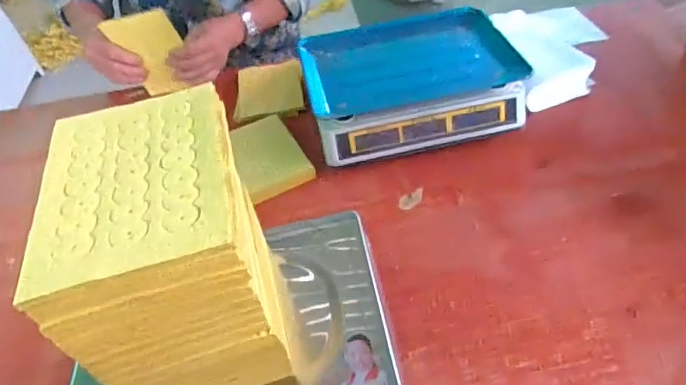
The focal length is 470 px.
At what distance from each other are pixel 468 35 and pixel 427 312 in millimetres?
460

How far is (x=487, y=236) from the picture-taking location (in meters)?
0.600

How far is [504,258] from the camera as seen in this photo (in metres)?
0.573

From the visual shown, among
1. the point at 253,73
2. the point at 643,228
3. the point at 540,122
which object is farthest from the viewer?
the point at 253,73

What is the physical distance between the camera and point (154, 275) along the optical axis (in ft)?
0.883

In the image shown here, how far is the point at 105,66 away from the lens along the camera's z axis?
2.729 feet

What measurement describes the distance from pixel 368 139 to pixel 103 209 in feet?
1.444

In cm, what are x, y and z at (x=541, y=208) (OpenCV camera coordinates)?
(26.4, 2.1, 60.9)

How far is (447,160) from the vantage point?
2.314 ft

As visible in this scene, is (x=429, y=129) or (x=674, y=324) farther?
(x=429, y=129)

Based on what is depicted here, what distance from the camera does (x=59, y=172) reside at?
0.324 meters

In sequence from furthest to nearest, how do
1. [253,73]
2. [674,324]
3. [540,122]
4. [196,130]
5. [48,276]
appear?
[253,73] → [540,122] → [674,324] → [196,130] → [48,276]

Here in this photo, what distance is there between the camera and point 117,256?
27.1 centimetres

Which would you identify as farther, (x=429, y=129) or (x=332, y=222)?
(x=429, y=129)

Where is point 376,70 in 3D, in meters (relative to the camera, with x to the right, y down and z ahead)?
(0.056, -0.201, 0.760)

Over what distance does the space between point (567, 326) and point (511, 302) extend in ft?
0.206

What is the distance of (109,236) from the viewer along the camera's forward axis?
0.283 meters

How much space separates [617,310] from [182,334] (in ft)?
1.485

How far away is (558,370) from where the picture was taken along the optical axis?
0.480 meters

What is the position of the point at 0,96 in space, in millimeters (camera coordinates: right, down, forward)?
(-1683, -473, 2350)

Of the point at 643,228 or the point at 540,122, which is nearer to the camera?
the point at 643,228

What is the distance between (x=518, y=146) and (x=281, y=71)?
18.34 inches
